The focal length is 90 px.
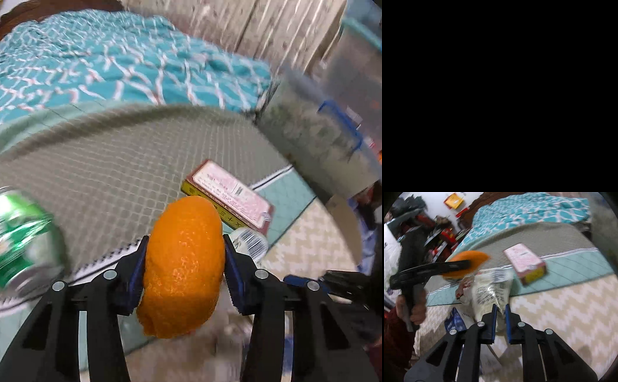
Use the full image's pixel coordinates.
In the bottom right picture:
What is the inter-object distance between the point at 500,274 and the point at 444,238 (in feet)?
6.879

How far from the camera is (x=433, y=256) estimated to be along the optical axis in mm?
1218

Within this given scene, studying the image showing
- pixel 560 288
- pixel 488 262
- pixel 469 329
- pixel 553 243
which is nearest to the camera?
pixel 469 329

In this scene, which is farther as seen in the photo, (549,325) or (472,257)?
(472,257)

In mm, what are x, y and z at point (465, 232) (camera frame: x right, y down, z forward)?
(-754, -1138, 1565)

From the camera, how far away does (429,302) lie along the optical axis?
0.332 m

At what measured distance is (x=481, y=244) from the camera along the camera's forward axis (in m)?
0.388

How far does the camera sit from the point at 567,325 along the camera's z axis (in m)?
0.091

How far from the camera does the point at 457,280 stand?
0.298m

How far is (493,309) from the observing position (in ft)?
0.347

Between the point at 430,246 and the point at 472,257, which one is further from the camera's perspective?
the point at 430,246

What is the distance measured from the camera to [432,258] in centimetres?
117.9

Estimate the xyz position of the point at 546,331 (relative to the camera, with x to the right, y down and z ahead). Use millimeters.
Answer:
(40, 39, 64)

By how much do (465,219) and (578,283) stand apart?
2.295 meters

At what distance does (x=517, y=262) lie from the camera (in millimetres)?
174

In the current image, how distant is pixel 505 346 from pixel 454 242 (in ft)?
6.944

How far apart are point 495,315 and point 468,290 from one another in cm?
9.6
